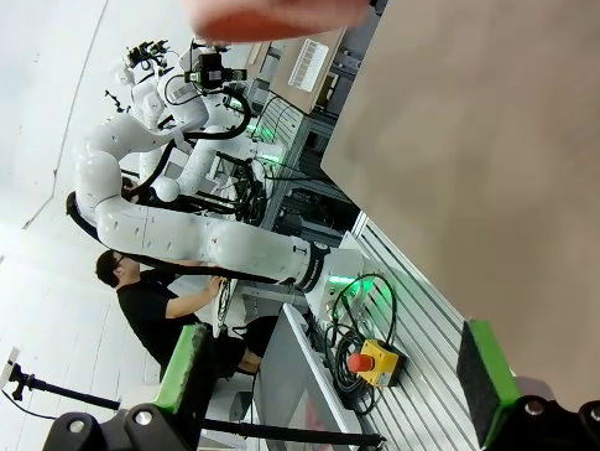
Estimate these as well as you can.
At what distance from the camera does point 599,24 appear?
[A] 7.2 inches
[B] 11.1 inches
[C] 17.0 inches

C

Please give distance of point 105,58 from point 252,240.
[A] 129.7 inches
[B] 68.7 inches
[C] 245.0 inches

A

Which sits in front relative to the camera, point 105,58 or point 531,413?
[A] point 105,58
[B] point 531,413

B

Checking: how far is point 252,240 from my camera right now?
[A] 26.5 inches
[B] 39.3 inches

B

Need to know if point 506,398 is further from the camera than point 510,304.
[A] Yes
[B] No

B

